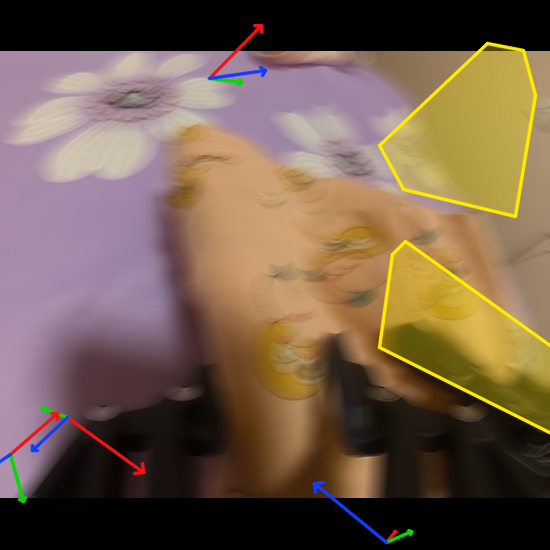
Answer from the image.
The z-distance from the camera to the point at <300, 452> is 7 cm.
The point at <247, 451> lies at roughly 7 cm from the camera.
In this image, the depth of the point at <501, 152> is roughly 68 cm.
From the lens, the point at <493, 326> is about 10 cm away.
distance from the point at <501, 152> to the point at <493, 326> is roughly 100 cm
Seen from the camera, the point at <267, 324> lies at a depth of 9 cm.
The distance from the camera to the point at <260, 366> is 8 cm.
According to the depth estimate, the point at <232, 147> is 14 cm from the camera.
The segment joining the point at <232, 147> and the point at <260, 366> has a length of 11 cm.
